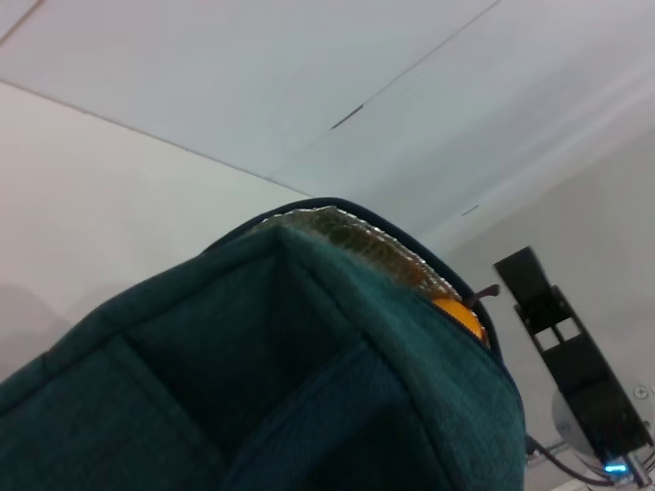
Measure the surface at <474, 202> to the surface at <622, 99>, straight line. 13.3 in
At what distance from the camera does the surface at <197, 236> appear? 20.9 in
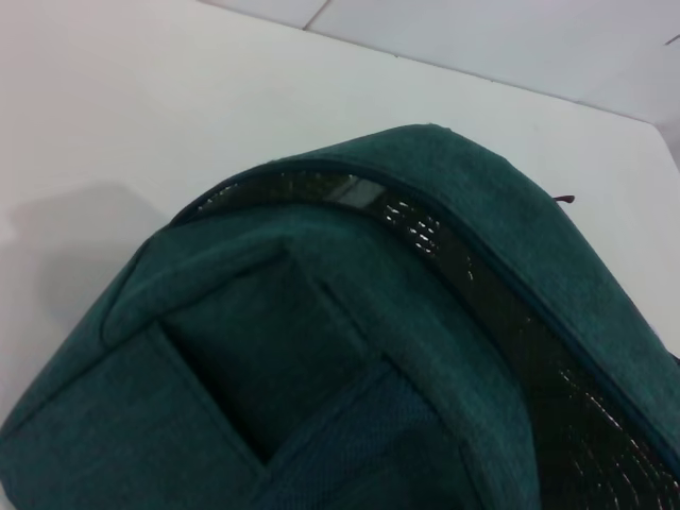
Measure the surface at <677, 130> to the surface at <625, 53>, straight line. 12.9 in
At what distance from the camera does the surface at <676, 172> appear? 33.4 in
